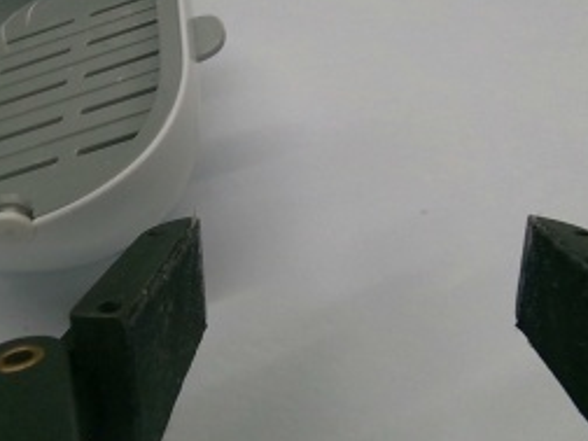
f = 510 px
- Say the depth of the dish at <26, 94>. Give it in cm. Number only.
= 16.3
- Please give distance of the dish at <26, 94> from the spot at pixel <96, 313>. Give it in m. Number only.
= 0.124
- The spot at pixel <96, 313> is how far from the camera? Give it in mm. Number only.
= 68
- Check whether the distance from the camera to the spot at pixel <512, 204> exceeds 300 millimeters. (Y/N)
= N.
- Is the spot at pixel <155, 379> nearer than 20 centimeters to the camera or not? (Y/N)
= Y.
